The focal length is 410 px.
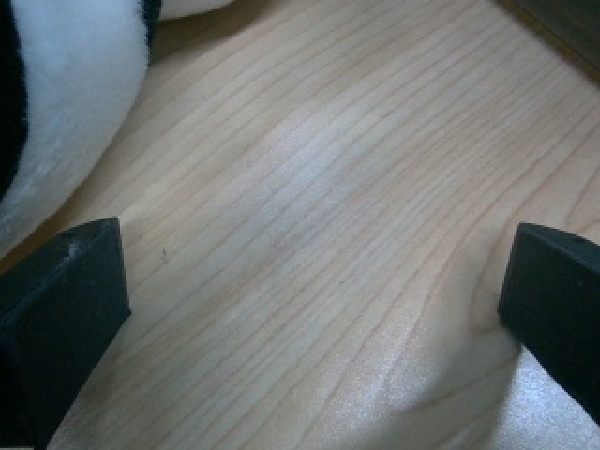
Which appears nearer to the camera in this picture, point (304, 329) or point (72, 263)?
point (72, 263)

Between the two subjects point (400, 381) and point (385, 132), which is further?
point (385, 132)

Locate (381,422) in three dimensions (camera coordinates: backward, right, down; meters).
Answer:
(-0.088, 0.017, 0.042)

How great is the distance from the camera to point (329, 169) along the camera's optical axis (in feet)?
0.376

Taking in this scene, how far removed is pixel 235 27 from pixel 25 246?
0.096 m

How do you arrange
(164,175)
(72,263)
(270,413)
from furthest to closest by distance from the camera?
(164,175), (270,413), (72,263)

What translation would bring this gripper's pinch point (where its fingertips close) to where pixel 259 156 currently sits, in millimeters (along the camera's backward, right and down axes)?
(-1, -14, -27)

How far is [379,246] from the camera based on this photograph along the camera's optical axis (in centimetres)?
10.6

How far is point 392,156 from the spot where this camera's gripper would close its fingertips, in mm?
36

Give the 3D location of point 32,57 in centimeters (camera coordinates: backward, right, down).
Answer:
(-5.1, -3.5, -2.2)

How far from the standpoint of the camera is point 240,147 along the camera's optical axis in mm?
116

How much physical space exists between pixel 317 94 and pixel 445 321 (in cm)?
7.5

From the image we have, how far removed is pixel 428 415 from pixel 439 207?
0.171ft

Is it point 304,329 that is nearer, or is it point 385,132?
point 304,329

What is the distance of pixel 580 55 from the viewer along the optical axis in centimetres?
14.0

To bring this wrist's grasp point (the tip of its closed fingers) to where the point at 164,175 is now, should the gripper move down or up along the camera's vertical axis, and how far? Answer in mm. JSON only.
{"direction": "up", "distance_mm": 21}

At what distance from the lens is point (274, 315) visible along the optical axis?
9.6 centimetres

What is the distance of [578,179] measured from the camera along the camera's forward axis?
0.118 m

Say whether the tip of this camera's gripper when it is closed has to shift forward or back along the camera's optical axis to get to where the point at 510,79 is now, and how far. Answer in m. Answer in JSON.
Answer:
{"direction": "forward", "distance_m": 0.020}

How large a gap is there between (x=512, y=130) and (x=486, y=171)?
0.061ft

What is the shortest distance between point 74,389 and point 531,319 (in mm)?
86

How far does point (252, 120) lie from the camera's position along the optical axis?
12.0cm

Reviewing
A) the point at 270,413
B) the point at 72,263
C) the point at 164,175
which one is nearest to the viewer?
the point at 72,263

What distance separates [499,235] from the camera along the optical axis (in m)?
0.109

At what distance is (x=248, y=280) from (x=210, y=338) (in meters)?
0.016

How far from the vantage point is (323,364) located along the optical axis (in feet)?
0.303

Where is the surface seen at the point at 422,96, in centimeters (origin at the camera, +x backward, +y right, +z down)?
(-12.8, 3.8, -4.0)
